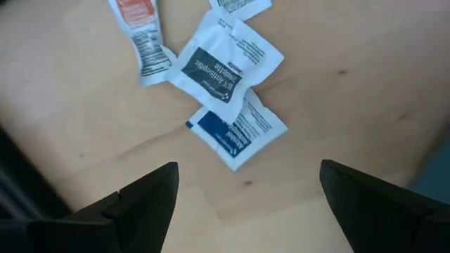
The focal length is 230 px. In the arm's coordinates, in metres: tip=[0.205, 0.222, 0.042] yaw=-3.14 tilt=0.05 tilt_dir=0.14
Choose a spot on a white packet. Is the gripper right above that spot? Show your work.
White packet: at (236, 140)
Where the gripper would land: (245, 132)
Gap right in the image ≈ -0.006 m
Gap up in the image ≈ -0.006 m
Image right, in the arm's axes = (cos(yaw), sin(yaw)) = (cos(-3.14), sin(-3.14)) = (-1.000, -0.002)
Image up, in the arm's axes = (-sin(yaw), cos(yaw)) = (0.002, -1.000)
Move = gap right × image right + gap up × image up = -0.006 × (-1.000, -0.002) + (-0.006) × (0.002, -1.000) = (0.006, 0.006) m
Goal = tip + move = (0.205, 0.222) + (0.006, 0.006) = (0.211, 0.228) m
Distance to move = √(0.006² + 0.006²) = 0.008 m
Lined up (within 0.02 m)? 0.008 < 0.02, so yes
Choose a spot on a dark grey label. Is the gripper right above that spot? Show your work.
Dark grey label: at (205, 69)
Where the gripper would land: (245, 132)
Gap right in the image ≈ -0.026 m
Gap up in the image ≈ 0.041 m
Image right, in the arm's axes = (cos(yaw), sin(yaw)) = (cos(-3.14), sin(-3.14)) = (-1.000, -0.002)
Image up, in the arm's axes = (-sin(yaw), cos(yaw)) = (0.002, -1.000)
Move = gap right × image right + gap up × image up = -0.026 × (-1.000, -0.002) + 0.041 × (0.002, -1.000) = (0.026, -0.041) m
Goal = tip + move = (0.205, 0.222) + (0.026, -0.041) = (0.231, 0.181) m
Distance to move = √(0.026² + (-0.041)²) = 0.049 m
Lined up (within 0.02 m)? 0.049 ≥ 0.02, so no
